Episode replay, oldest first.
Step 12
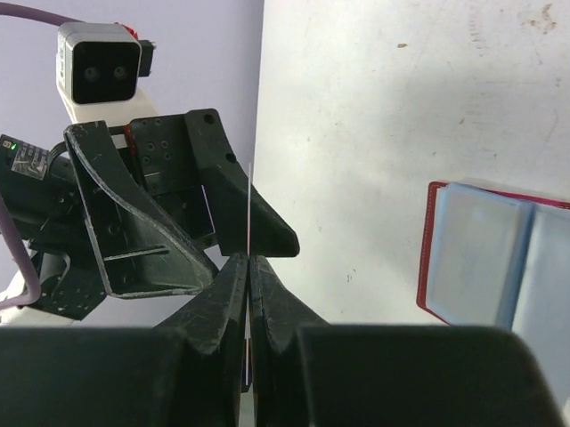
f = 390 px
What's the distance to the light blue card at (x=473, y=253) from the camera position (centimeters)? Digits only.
28.1
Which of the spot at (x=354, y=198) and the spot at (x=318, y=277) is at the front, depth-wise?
spot at (x=354, y=198)
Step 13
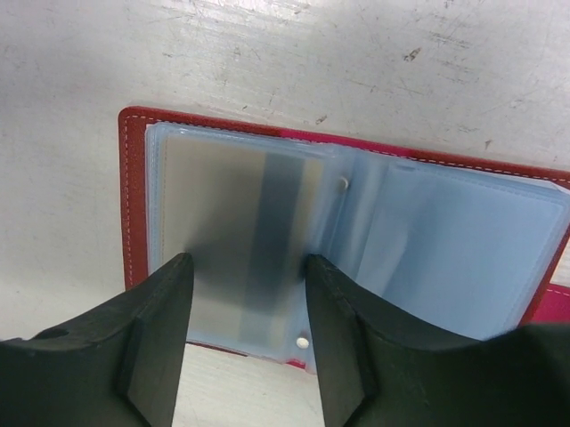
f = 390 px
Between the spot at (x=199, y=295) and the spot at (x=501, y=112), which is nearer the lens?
spot at (x=501, y=112)
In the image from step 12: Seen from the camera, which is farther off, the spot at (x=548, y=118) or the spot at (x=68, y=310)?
spot at (x=68, y=310)
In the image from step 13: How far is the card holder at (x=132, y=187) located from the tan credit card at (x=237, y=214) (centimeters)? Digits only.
4.4
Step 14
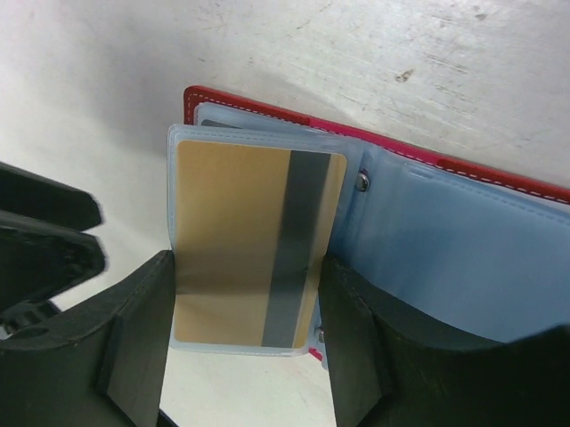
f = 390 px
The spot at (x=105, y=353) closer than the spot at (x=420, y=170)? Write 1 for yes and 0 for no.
1
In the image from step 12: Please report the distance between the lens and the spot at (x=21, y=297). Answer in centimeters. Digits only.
32.5
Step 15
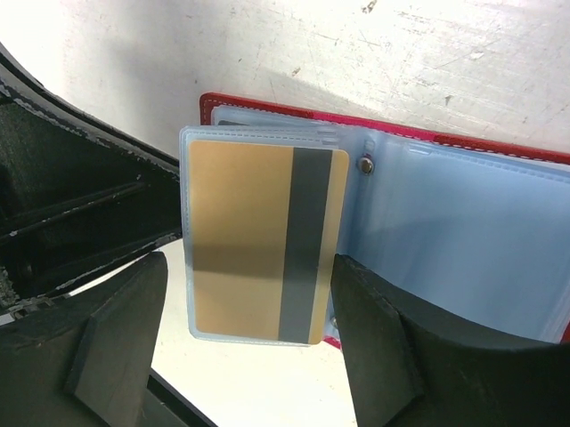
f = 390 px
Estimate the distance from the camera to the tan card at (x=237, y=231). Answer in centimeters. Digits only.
13.5
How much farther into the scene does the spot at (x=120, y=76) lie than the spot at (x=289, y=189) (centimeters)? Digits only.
7.0
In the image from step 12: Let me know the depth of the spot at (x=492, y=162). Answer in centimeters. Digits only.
26.5
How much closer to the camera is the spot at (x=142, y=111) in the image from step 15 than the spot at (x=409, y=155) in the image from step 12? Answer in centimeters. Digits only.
13.9
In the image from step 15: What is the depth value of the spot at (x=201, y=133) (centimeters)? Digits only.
12.2
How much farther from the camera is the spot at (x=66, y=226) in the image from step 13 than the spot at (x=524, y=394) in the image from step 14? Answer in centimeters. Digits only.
11.6
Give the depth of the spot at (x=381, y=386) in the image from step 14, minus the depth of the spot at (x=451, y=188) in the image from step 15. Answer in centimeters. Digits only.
-5.0
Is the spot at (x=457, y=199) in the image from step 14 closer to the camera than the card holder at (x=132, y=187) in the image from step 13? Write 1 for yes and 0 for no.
1
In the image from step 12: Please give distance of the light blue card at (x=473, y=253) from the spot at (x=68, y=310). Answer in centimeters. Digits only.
34.0
